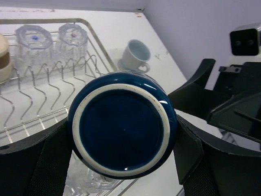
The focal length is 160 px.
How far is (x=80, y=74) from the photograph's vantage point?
1.528ft

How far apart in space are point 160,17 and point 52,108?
683 millimetres

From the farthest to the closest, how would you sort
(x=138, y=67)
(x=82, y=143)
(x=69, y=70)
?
(x=138, y=67) → (x=69, y=70) → (x=82, y=143)

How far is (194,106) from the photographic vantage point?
0.257 metres

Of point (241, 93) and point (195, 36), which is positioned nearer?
point (241, 93)

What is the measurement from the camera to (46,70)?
0.413 m

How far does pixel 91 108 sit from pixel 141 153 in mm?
48

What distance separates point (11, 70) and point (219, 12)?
71.6cm

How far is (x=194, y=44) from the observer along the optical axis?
717 millimetres

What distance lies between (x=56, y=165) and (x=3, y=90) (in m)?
0.353

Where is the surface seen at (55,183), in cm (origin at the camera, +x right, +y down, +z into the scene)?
(-5.0, 5.4, 10.0)

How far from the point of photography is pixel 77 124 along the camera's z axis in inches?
4.38

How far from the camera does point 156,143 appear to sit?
11.4 centimetres

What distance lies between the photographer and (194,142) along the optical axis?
8.8 centimetres

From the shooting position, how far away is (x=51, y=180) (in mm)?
95

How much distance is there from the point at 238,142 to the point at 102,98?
0.800m

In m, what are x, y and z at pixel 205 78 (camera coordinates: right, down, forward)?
(0.117, -0.033, 0.256)

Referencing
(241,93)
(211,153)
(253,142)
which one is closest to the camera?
(211,153)

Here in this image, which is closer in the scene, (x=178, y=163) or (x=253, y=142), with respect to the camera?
(x=178, y=163)

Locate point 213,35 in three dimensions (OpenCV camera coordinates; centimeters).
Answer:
(33.2, -26.3, 65.3)

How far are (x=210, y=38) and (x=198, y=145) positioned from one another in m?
0.706

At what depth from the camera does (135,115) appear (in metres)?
0.112

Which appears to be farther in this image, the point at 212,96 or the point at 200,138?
the point at 212,96
